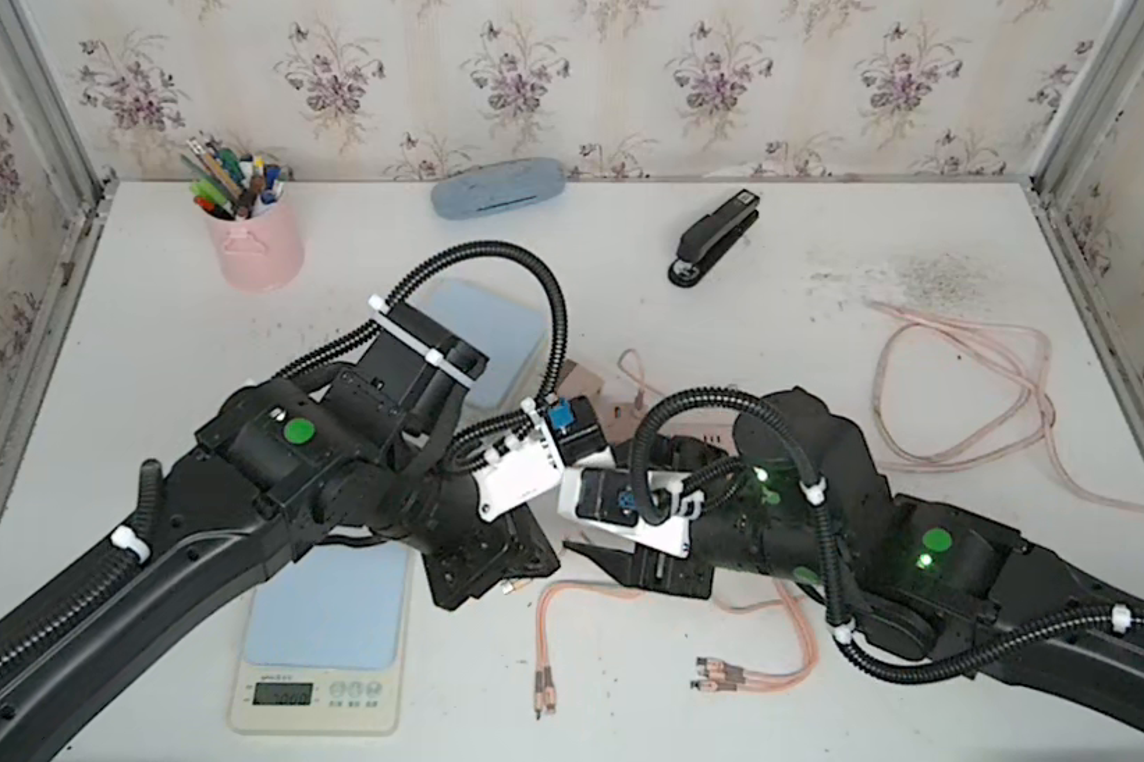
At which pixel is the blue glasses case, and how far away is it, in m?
(498, 185), 1.181 m
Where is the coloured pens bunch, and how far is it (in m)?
(234, 188), 1.073 m
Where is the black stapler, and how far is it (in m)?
(704, 242), 1.104 m
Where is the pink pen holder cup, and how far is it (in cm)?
(265, 252), 105.5 cm
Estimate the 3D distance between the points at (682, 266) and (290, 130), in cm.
48.2
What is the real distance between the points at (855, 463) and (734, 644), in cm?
38.4
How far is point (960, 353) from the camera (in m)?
1.06
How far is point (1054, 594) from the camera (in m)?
0.52
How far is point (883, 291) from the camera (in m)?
1.12
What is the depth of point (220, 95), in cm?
116.6
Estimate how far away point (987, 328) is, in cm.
108.2
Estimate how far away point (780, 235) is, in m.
1.18
